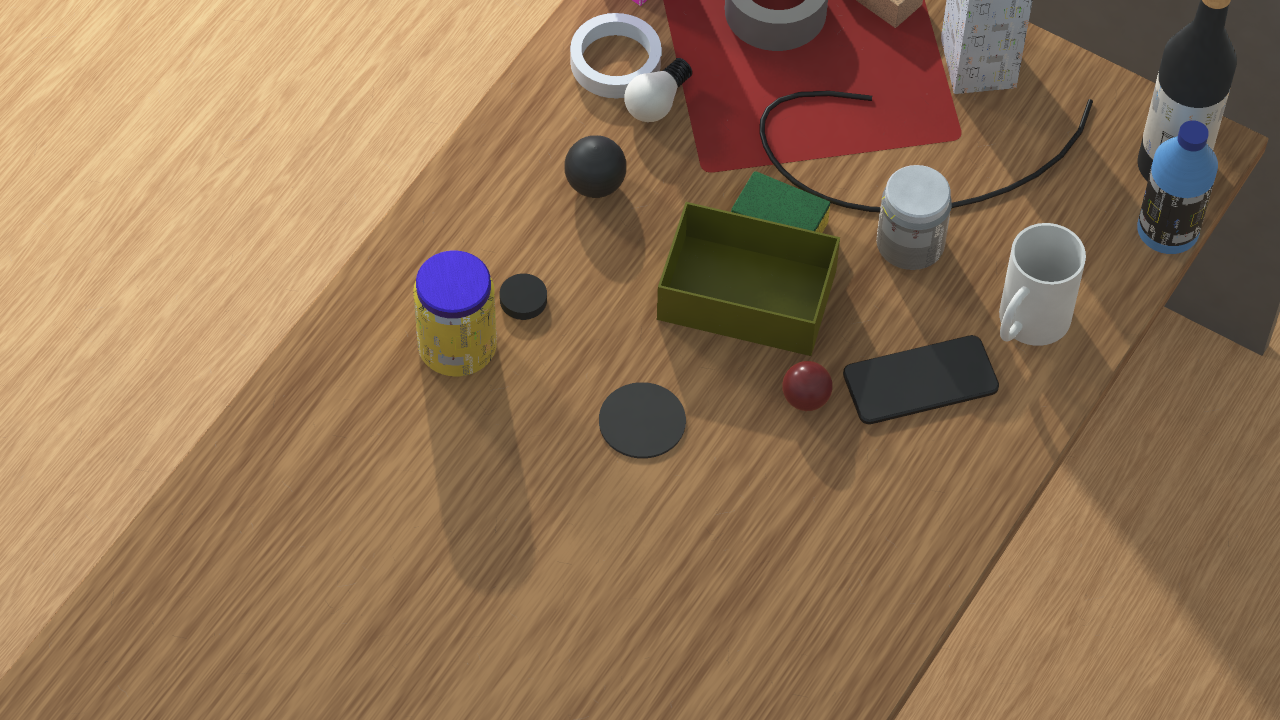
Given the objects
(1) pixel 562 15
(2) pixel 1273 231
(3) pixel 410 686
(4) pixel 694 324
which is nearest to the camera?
(3) pixel 410 686

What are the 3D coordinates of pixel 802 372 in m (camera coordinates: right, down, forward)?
(0.165, 0.013, 3.250)

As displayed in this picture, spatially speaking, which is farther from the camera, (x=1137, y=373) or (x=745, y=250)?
(x=1137, y=373)

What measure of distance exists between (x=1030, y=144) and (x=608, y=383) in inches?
21.77

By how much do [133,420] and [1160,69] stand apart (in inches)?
61.20

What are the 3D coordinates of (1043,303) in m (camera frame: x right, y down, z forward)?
(0.412, -0.058, 3.265)

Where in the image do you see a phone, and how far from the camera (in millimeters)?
[920,379], 3297 millimeters

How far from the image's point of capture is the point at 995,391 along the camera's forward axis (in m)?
3.293

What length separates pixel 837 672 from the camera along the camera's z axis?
10.246 feet

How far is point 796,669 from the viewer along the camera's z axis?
3.124 meters

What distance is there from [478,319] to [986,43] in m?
0.651

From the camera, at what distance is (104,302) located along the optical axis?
4320 mm

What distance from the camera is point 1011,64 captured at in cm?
347.5

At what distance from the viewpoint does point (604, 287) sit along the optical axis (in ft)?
11.035

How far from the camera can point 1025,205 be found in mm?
3428

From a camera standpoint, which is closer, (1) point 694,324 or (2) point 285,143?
(1) point 694,324

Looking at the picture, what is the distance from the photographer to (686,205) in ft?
10.979

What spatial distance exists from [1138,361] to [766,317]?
114.5cm
